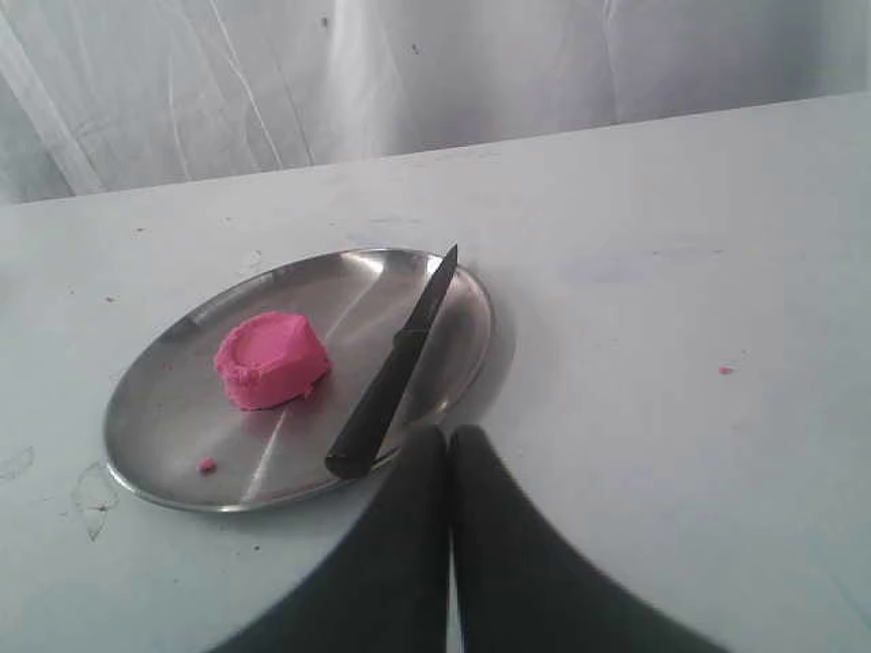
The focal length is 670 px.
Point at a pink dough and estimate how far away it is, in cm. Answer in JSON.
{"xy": [272, 359], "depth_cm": 42.5}
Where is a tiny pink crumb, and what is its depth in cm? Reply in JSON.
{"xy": [204, 465], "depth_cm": 39.6}
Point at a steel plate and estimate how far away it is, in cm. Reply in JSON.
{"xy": [163, 408], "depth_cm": 46.0}
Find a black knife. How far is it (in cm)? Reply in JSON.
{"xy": [393, 366], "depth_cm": 39.2}
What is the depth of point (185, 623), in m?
0.306
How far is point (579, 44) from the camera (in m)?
0.723
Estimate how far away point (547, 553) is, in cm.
7.4
